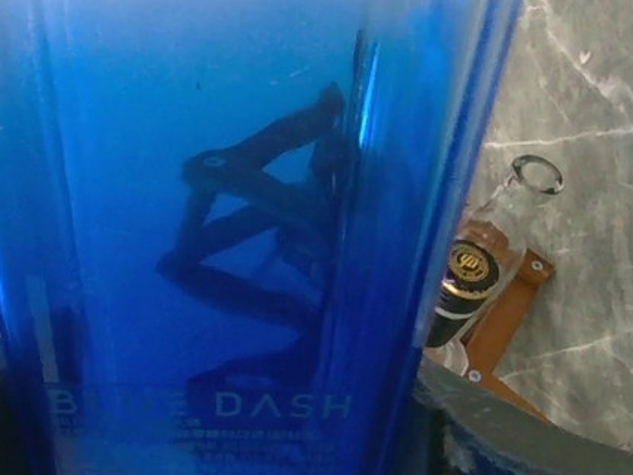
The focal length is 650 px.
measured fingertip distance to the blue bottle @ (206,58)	0.093 m
